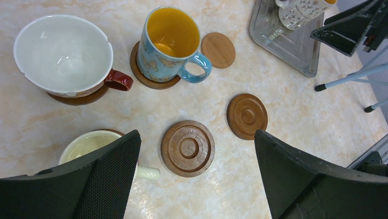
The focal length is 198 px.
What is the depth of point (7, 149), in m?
0.283
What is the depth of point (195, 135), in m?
0.395
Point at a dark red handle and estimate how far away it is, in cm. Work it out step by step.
Pixel: (118, 79)
Opposite edges: (107, 75), (130, 87)
Size in the image = √((130 − 107)² + (87 − 75)²) = 26 px
Real size ≈ 3.6 cm
Distance = focal length × real size ÷ size in the image = 198 × 3.6 ÷ 26 = 27.4 cm
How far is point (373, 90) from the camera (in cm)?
72.1
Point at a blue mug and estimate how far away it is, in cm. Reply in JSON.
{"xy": [171, 43], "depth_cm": 37.8}
